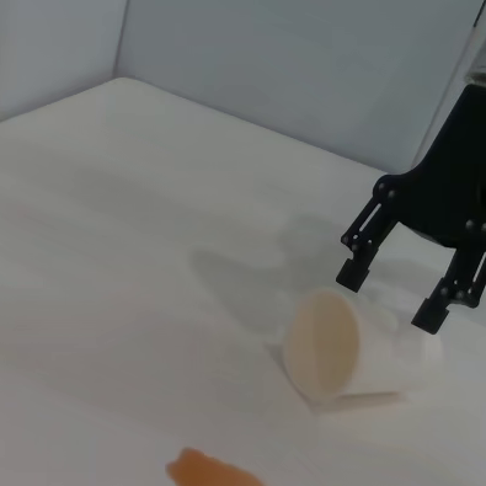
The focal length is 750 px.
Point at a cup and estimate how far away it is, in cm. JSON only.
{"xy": [348, 347], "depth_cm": 47.2}
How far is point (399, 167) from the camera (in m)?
0.89
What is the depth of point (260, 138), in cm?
89.6
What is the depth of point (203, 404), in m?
0.46
